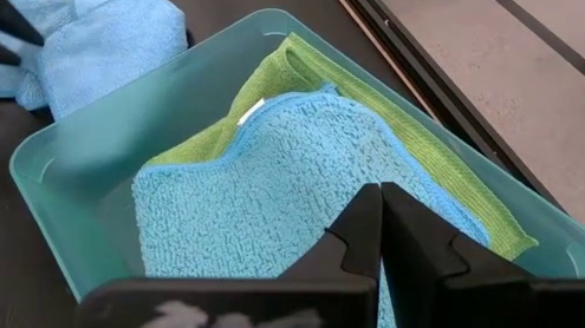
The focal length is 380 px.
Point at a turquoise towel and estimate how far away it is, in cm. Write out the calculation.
Pixel: (235, 211)
Opposite edges: (137, 205), (418, 164)
Apparent span = sqrt((418 - 137)**2 + (205 - 164)**2) = 284 px
Physical span ~ 15.1 cm
Distance = focal length * physical span / apparent span = 380 * 15.1 / 284 = 20.2 cm
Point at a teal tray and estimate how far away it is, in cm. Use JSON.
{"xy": [77, 161], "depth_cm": 22.8}
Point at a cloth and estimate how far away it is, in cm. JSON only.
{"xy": [111, 30], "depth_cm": 32.1}
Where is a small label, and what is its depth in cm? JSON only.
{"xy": [261, 102], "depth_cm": 22.5}
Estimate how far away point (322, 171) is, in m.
0.195
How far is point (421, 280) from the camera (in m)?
0.067
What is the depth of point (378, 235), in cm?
7.2
